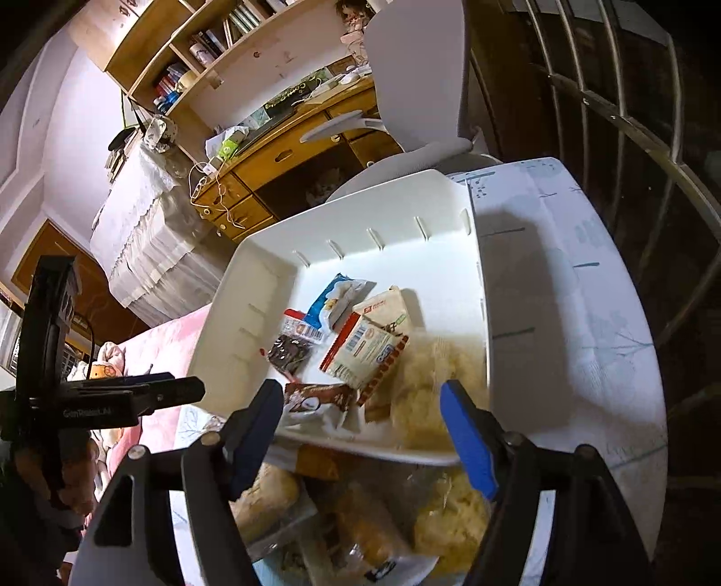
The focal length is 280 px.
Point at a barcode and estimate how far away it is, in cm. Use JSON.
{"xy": [354, 341], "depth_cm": 25.2}
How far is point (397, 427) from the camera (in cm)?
18.5
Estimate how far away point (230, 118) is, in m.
1.157
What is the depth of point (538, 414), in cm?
16.7
